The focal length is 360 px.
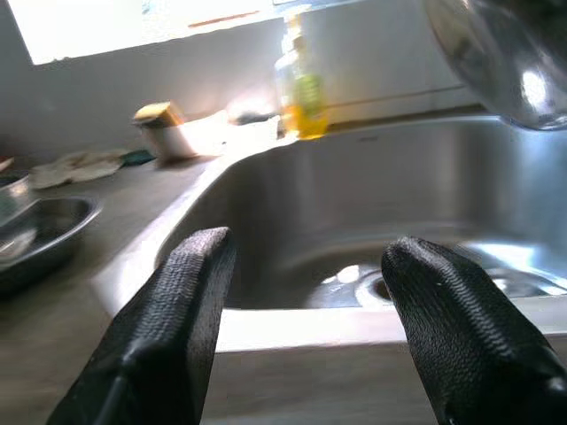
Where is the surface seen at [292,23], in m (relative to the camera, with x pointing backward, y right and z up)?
(-0.521, 0.010, 0.273)

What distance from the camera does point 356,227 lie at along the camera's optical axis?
60.4 centimetres

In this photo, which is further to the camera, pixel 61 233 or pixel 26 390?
pixel 61 233

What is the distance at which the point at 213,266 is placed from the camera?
7.7cm

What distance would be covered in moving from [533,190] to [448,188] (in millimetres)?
113

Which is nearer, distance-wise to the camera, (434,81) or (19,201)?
(19,201)

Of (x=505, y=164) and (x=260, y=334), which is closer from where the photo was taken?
(x=260, y=334)

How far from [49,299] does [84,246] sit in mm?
80

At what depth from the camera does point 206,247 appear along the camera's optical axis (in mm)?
82

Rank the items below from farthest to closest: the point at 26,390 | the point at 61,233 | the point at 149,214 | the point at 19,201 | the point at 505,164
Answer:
the point at 505,164 > the point at 149,214 > the point at 61,233 > the point at 19,201 > the point at 26,390

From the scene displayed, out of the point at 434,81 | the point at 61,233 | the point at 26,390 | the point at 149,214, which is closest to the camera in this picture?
the point at 26,390

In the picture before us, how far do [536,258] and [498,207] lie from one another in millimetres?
85

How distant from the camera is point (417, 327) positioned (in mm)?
83

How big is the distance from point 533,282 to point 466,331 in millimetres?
487

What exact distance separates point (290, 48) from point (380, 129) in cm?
18.2

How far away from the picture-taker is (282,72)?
1.783ft

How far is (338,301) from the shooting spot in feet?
1.65

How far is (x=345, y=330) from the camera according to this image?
0.16 m

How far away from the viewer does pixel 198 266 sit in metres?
0.07

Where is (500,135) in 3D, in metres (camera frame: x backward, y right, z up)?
(-0.488, 0.291, 0.103)

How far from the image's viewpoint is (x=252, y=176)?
51.8cm

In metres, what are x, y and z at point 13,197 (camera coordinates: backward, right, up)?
(-0.250, -0.189, 0.010)

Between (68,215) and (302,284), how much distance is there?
328 mm
